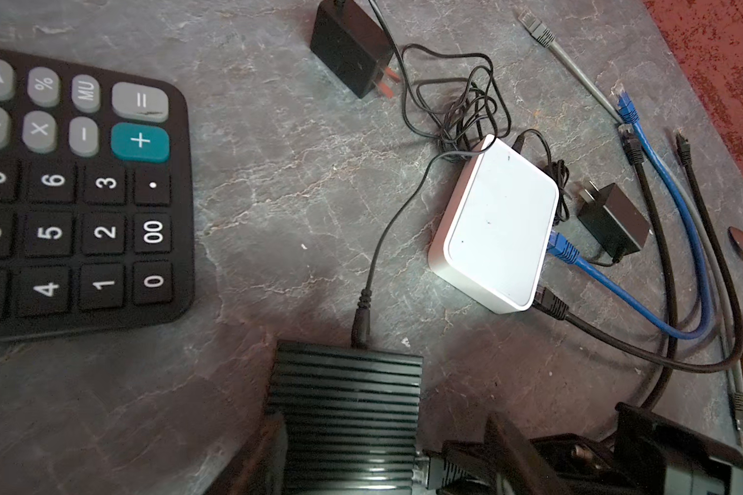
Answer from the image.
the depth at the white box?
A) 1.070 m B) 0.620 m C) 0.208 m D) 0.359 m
C
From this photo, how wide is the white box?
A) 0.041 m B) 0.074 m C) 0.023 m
B
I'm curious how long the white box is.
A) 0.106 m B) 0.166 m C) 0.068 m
A
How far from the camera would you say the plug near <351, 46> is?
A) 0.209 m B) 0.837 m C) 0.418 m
A
